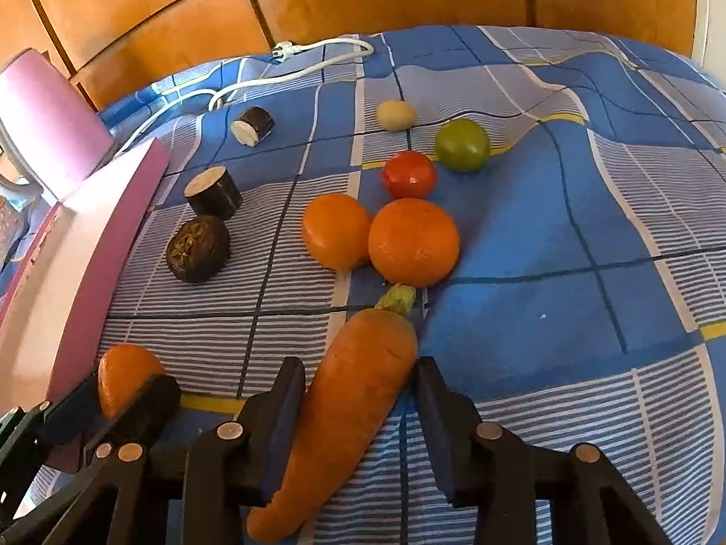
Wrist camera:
- Cutting away the image from the bottom up, is the green fruit near (462, 141) gone before the carrot?
= no
- Suppose the red tomato near (409, 173) and the carrot were shifted, keeping their distances from the camera, so it looked straight through both. Which would be at the back, the red tomato near (409, 173) or the carrot?
= the red tomato
- Scanning upward from the bottom edge of the image, which of the carrot or the red tomato near (409, 173) do you hit last?
= the red tomato
- To approach the cloth near (622, 301), should a gripper at the image's centre head left or right in the picture?
= right
